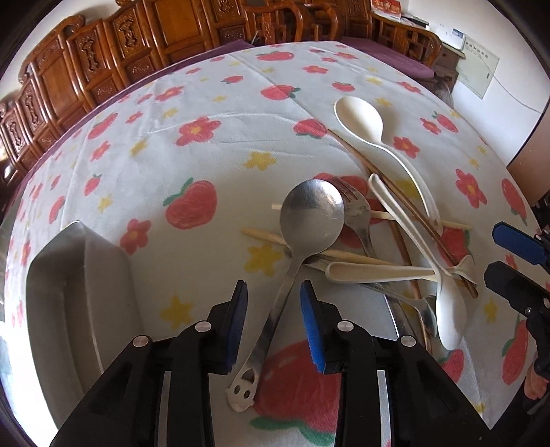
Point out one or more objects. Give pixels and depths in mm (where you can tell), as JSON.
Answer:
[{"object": "metal spoon", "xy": [311, 213], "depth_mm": 140}, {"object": "metal fork", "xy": [358, 213], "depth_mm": 139}, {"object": "large white ladle", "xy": [361, 120], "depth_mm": 191}, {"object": "steel container", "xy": [72, 296]}, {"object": "flowered tablecloth", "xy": [213, 158], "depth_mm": 190}]

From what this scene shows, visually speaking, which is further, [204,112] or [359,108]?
[204,112]

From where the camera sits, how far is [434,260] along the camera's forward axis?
11.9 cm

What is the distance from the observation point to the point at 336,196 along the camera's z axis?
13.3cm

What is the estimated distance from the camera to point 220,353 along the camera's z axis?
2.69 inches

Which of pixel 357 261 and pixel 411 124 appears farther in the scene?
pixel 411 124

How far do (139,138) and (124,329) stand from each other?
0.802ft

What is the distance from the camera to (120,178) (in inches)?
7.60

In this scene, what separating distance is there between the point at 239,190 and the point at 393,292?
14.3cm

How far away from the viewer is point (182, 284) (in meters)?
0.139

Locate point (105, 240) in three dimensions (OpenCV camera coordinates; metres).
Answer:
(-0.134, 0.005, 0.127)

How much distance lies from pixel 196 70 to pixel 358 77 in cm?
32.0

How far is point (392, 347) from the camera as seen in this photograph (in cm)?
6.6

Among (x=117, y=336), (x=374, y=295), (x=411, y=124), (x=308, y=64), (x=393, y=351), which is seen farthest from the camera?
(x=308, y=64)

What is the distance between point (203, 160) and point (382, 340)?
0.201 meters

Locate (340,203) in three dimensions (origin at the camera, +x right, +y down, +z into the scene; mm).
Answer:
(43, -20, 133)

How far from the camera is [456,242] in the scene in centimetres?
13.9

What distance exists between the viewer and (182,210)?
0.546ft
